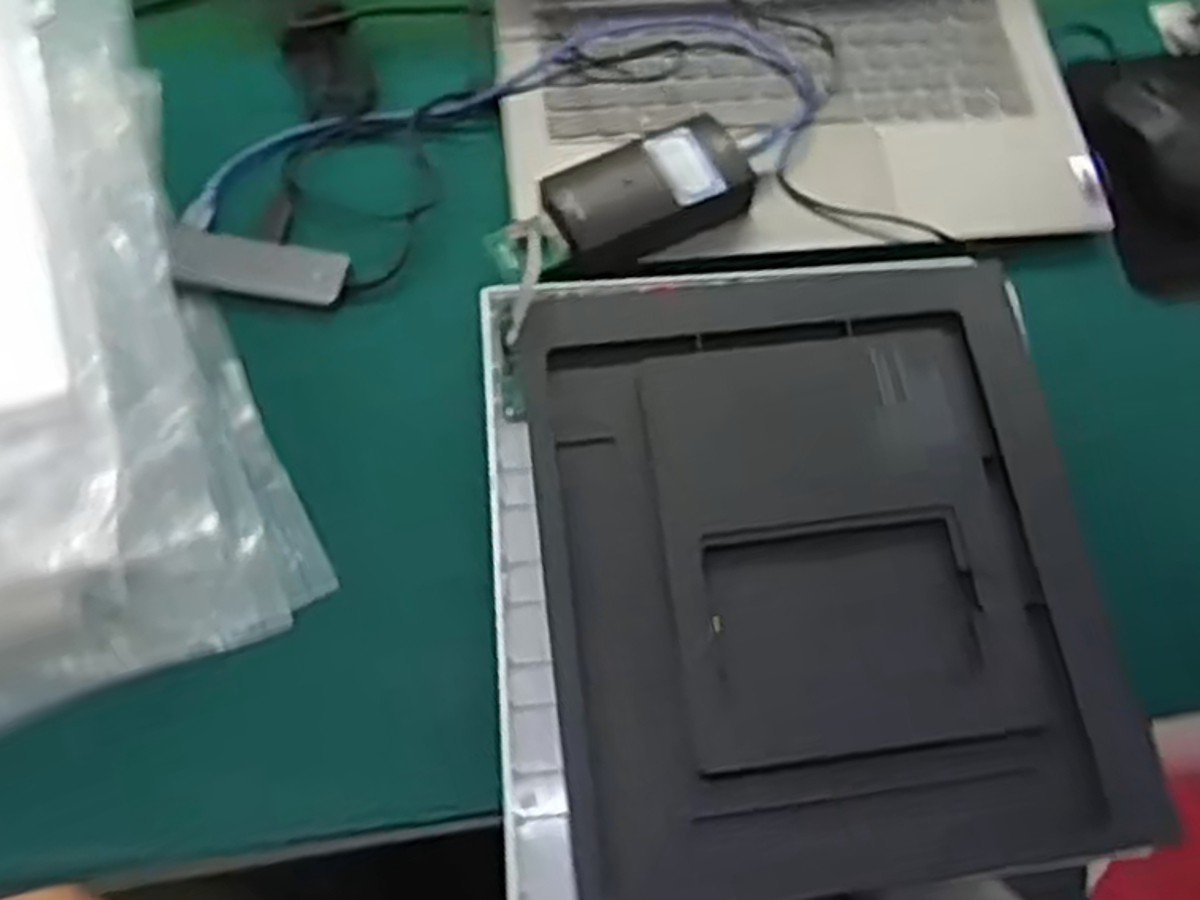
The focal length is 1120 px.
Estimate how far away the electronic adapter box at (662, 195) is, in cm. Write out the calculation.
Edges: (560, 235), (748, 154)
Real span ≈ 10.7 cm
Span in the image = √((748 - 560)² + (235 - 154)²) = 205 px
Depth = focal length · real span / span in the image = 1120 · 10.7 / 205 = 58.5 cm
